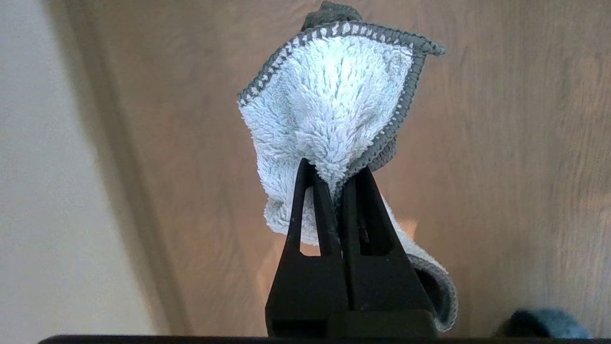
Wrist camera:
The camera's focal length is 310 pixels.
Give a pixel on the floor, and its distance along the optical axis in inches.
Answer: (501, 167), 19 inches
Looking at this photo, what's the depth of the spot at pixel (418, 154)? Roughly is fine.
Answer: ~19 inches
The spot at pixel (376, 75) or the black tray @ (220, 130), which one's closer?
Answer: Not found
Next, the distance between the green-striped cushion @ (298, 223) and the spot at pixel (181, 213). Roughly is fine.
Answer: Not in frame
